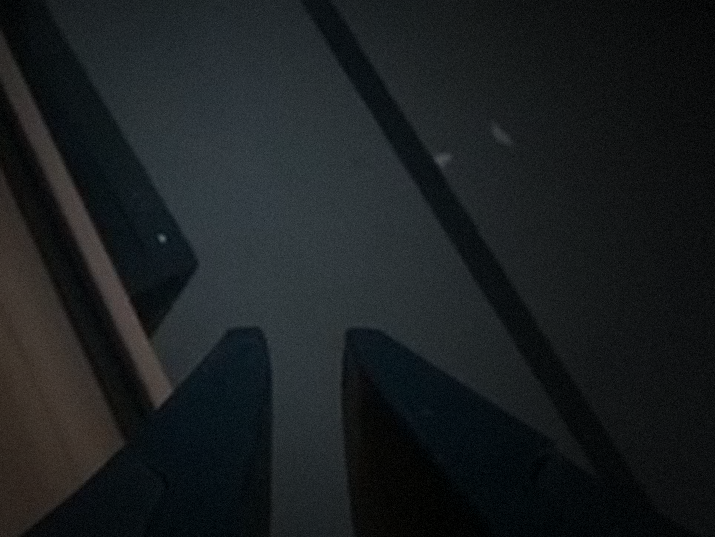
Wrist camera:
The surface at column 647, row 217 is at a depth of 2.2m.
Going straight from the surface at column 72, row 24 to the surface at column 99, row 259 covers 1.3m.
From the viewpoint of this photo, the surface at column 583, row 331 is 2.0m away.
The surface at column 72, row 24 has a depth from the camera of 1.8m.
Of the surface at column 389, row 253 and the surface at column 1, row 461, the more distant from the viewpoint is the surface at column 389, row 253.
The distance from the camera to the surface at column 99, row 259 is 0.6m.
